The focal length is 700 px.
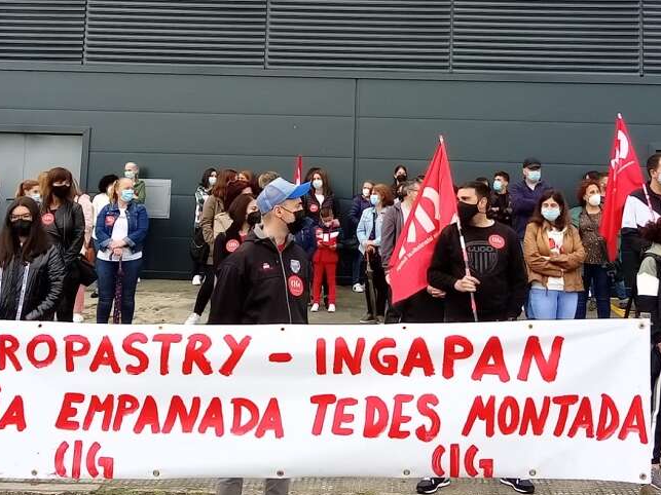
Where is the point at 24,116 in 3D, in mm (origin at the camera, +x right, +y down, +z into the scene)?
(-5623, -2413, 13008)

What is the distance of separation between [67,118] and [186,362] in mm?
10703

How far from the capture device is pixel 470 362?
3.40 meters

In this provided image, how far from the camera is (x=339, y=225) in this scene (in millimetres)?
11200

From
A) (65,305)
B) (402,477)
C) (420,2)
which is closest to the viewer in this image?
(402,477)

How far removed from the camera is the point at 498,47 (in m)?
12.3

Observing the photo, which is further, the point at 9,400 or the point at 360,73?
the point at 360,73

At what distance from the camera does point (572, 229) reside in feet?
20.8

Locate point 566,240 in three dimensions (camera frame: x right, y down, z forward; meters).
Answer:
(2.13, -0.06, 6.22)

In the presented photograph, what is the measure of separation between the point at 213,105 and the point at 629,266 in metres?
7.55

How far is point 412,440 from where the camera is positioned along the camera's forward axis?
3.40m

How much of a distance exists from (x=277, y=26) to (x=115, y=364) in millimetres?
10279

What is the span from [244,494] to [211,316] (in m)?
1.59

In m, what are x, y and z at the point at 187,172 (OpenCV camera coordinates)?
(-2.58, -1.37, 12.70)

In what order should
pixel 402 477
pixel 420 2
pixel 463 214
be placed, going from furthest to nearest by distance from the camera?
pixel 420 2 → pixel 463 214 → pixel 402 477

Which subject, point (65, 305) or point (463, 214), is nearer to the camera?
point (463, 214)

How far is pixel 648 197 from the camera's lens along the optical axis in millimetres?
6992

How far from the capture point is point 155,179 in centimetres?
1273

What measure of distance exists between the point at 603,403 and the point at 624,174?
464 centimetres

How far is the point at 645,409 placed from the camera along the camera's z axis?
332 centimetres

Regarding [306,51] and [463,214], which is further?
[306,51]

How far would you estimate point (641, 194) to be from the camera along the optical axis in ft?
23.1

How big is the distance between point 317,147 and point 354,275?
2414 mm
